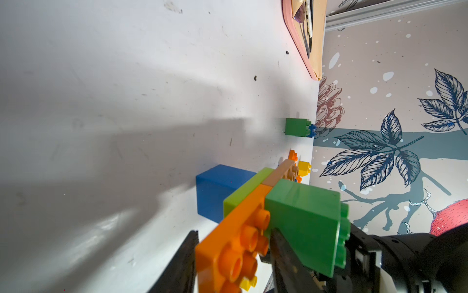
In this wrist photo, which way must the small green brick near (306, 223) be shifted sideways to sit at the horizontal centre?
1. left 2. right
1. left

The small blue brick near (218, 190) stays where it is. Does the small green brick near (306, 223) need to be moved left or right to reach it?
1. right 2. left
2. left

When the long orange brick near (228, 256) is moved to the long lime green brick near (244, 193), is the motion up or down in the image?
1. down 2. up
2. up

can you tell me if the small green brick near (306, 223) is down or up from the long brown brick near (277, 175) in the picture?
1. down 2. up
1. down

